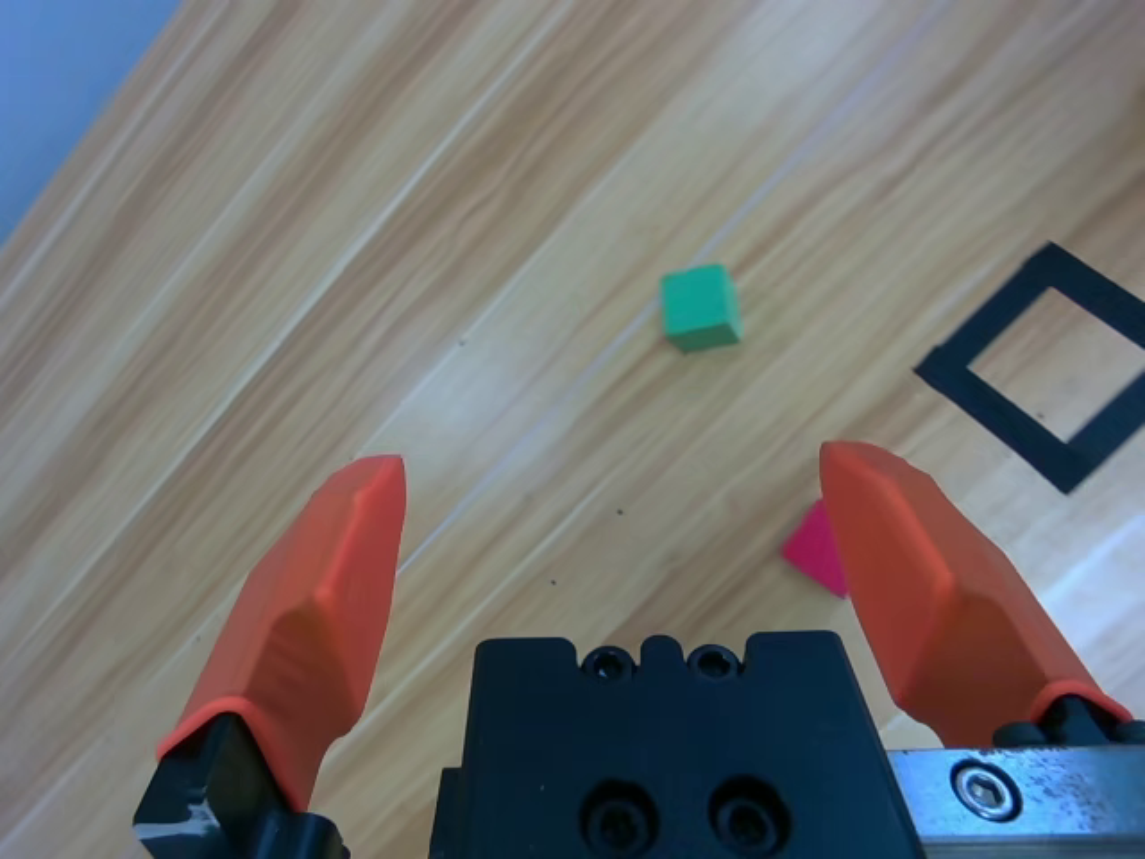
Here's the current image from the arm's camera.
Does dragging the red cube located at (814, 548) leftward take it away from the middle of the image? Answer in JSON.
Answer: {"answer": "no"}
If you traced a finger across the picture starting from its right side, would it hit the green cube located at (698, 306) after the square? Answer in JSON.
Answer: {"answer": "yes"}
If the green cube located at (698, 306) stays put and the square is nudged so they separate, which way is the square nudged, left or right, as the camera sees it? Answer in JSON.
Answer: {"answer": "right"}
